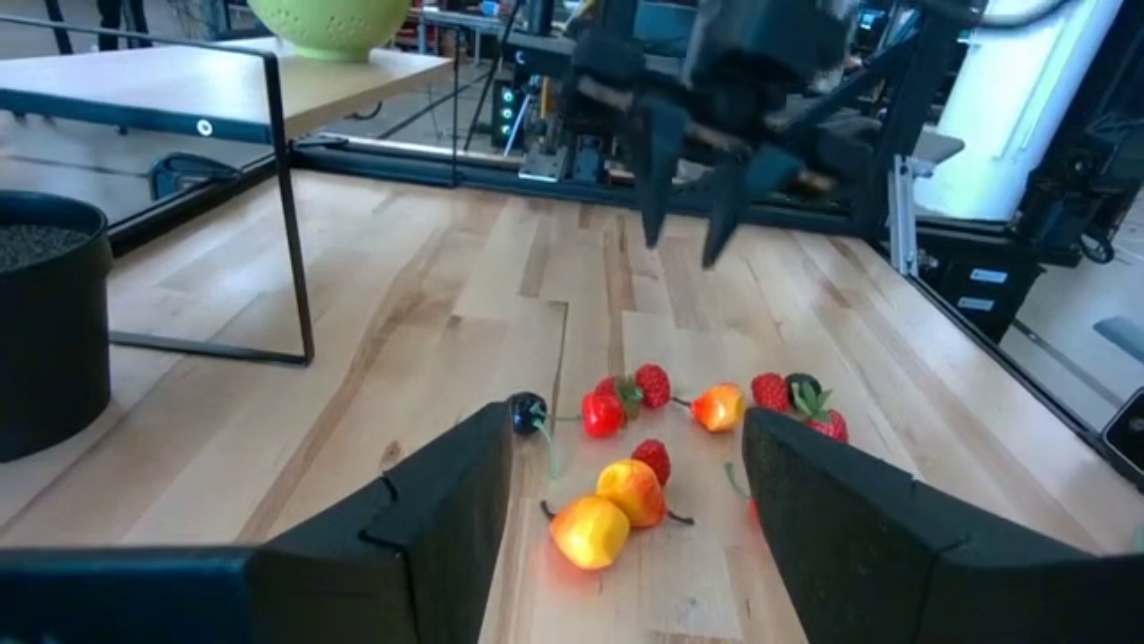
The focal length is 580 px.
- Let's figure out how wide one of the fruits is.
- 31 millimetres
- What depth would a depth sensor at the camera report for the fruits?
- 260 millimetres
